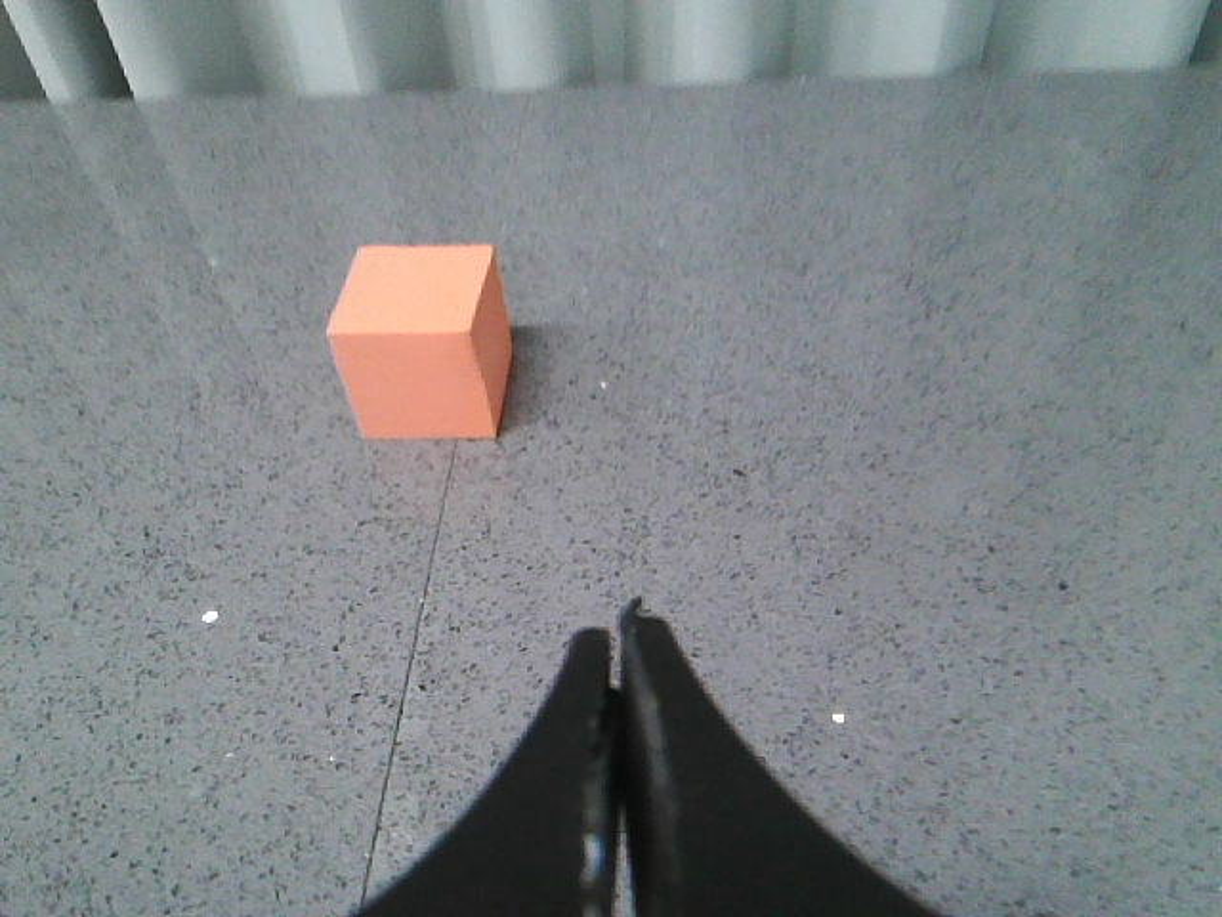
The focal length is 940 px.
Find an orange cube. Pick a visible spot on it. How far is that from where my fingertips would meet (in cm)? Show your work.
Where the fingertips would meet: pixel (629, 694), depth ≈ 11.7 cm
Orange cube: pixel (417, 333), depth ≈ 37.5 cm
Forward = object depth - fingertip depth = 37.5 - 11.7 = 25.8 cm
Right of the fingertips ≈ -7.8 cm
Down from the fingertips ≈ -7.3 cm
Straight-line distance = sqrt(forward^2 + right^2 + down^2) = sqrt(25.8^2 + (-7.8)^2 + (-7.3)^2) = 27.9 cm
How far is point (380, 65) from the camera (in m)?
0.652
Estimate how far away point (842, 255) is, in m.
0.498
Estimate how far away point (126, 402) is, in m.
0.444
